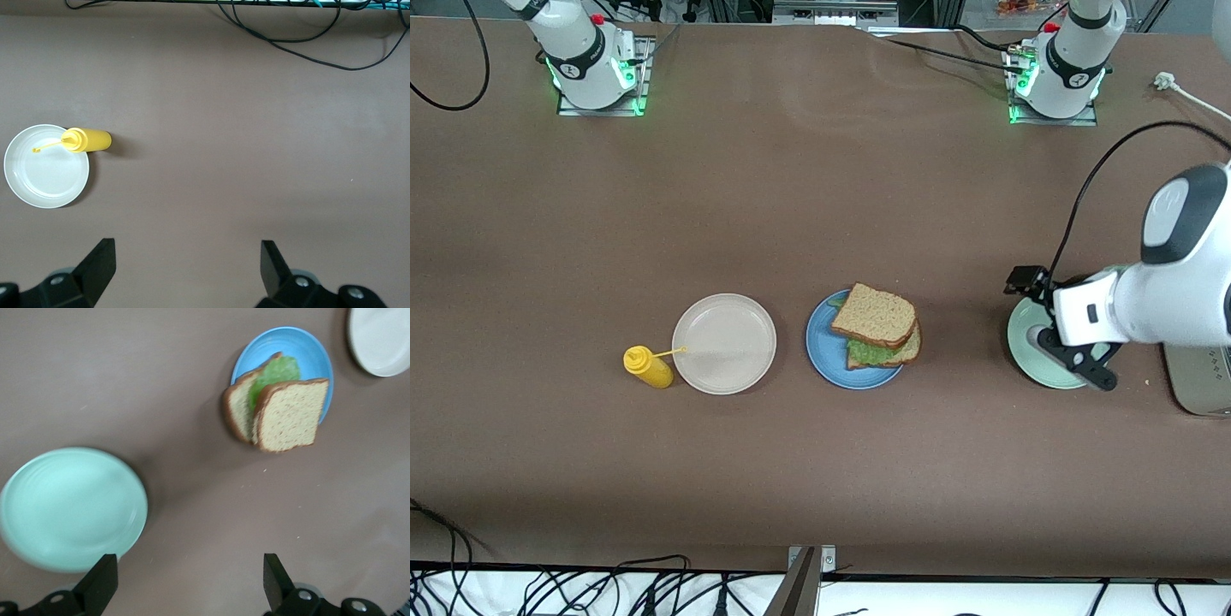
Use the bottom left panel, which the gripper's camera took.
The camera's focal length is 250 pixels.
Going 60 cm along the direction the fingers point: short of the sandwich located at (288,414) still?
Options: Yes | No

No

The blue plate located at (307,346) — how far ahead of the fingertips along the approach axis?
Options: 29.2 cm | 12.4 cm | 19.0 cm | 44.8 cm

29.2 cm

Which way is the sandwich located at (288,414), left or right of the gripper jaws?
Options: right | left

right

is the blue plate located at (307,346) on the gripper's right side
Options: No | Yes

Yes

